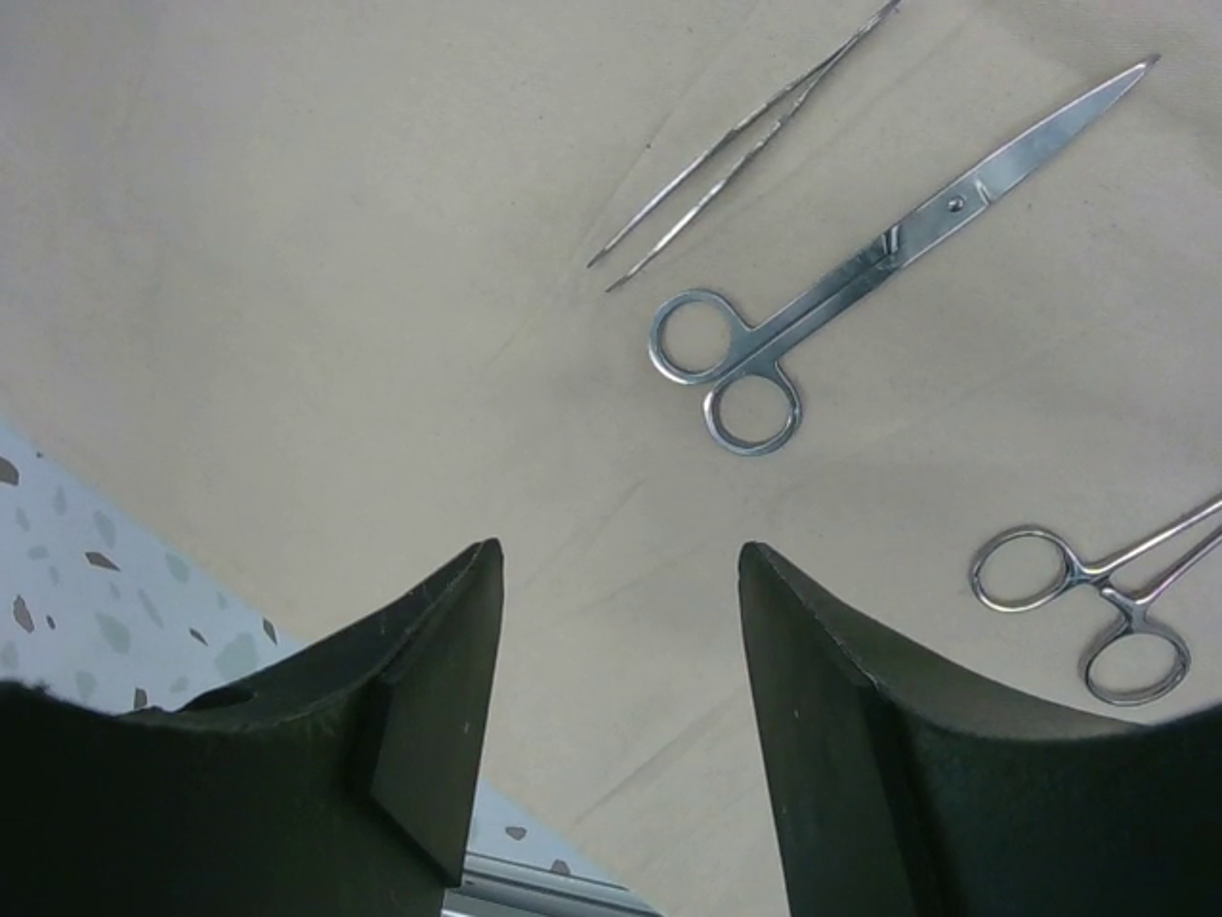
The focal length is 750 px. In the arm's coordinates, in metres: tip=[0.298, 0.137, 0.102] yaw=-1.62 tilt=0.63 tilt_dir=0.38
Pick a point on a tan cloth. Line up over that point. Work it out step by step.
Tan cloth: pixel (312, 325)
Where the gripper would land: (706, 444)
Offset right in the picture ≈ -0.136 m
Offset up in the picture ≈ 0.031 m
Picture right, in the arm's axes = (cos(yaw), sin(yaw)) = (cos(-1.62), sin(-1.62)) = (-0.049, -0.999)
Picture up, in the arm's axes = (-sin(yaw), cos(yaw)) = (0.999, -0.049)
Move = offset right × picture right + offset up × picture up = -0.136 × (-0.049, -0.999) + 0.031 × (0.999, -0.049) = (0.038, 0.134) m
New position = tip + move = (0.298, 0.137) + (0.038, 0.134) = (0.336, 0.271) m
Distance to move = √(0.038² + 0.134²) = 0.139 m
Lined up before the move (within 0.02 m)? 0.139 ≥ 0.02, so no
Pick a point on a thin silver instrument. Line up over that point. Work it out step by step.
Thin silver instrument: pixel (812, 77)
Where the gripper would land: (706, 444)
Offset right in the picture ≈ 0.024 m
Offset up in the picture ≈ 0.098 m
Picture right, in the arm's axes = (cos(yaw), sin(yaw)) = (cos(-1.62), sin(-1.62)) = (-0.049, -0.999)
Picture up, in the arm's axes = (-sin(yaw), cos(yaw)) = (0.999, -0.049)
Move = offset right × picture right + offset up × picture up = 0.024 × (-0.049, -0.999) + 0.098 × (0.999, -0.049) = (0.097, -0.029) m
New position = tip + move = (0.298, 0.137) + (0.097, -0.029) = (0.395, 0.108) m
Distance to move = √(0.097² + (-0.029)²) = 0.101 m
Lined up before the move (within 0.02 m)? 0.101 ≥ 0.02, so no
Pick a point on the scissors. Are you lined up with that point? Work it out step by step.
Scissors: pixel (757, 348)
Where the gripper would land: (706, 444)
Offset right in the picture ≈ 0.014 m
Offset up in the picture ≈ 0.030 m
Picture right, in the arm's axes = (cos(yaw), sin(yaw)) = (cos(-1.62), sin(-1.62)) = (-0.049, -0.999)
Picture up, in the arm's axes = (-sin(yaw), cos(yaw)) = (0.999, -0.049)
Move = offset right × picture right + offset up × picture up = 0.014 × (-0.049, -0.999) + 0.030 × (0.999, -0.049) = (0.029, -0.015) m
New position = tip + move = (0.298, 0.137) + (0.029, -0.015) = (0.327, 0.122) m
Distance to move = √(0.029² + (-0.015)²) = 0.033 m
Lined up (within 0.02 m)? 0.033 ≥ 0.02, so no
